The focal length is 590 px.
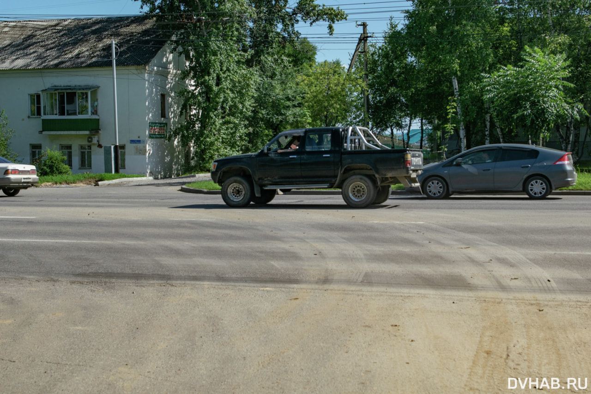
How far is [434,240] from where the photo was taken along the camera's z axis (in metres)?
9.33

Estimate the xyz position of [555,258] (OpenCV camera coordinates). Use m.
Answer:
(3.42, 0.81, 7.70)

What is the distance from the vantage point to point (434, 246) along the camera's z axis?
28.7 feet

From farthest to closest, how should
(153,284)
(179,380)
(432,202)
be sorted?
1. (432,202)
2. (153,284)
3. (179,380)

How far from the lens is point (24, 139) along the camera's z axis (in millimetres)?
42312

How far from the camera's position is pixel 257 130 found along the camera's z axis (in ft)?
147

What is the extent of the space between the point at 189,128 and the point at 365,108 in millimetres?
12341

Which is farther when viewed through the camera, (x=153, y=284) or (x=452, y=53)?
(x=452, y=53)

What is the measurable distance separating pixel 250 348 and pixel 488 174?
13.8 m

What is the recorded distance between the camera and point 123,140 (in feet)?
132

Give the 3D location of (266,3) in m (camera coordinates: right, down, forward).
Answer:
(-2.19, -14.46, 43.84)

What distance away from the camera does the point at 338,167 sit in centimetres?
1445

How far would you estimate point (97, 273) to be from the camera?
24.0 feet

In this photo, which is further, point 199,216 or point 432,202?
point 432,202

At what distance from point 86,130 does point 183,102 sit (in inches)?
278

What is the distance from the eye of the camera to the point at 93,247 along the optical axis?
9.17 metres

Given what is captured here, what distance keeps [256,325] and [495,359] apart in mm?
1965

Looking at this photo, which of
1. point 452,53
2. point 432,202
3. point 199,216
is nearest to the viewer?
point 199,216

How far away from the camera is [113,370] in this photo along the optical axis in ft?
13.4

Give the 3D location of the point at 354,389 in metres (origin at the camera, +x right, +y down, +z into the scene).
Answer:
(0.38, 1.22, 3.72)

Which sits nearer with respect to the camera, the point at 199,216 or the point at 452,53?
the point at 199,216

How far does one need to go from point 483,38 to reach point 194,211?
29.7m

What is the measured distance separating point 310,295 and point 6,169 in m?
17.8
